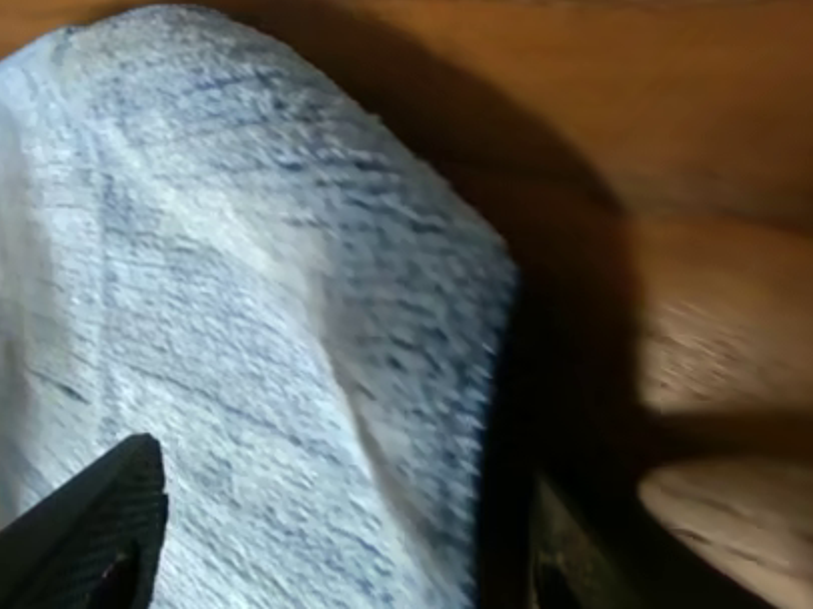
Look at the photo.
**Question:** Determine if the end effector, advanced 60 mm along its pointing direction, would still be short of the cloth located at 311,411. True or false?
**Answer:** False

